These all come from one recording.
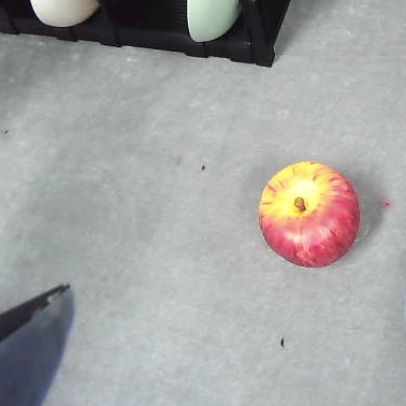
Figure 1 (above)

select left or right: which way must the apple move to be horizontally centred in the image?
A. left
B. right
A
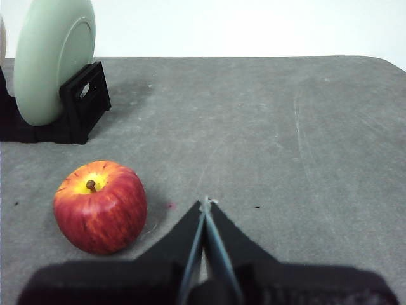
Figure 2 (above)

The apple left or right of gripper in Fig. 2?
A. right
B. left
B
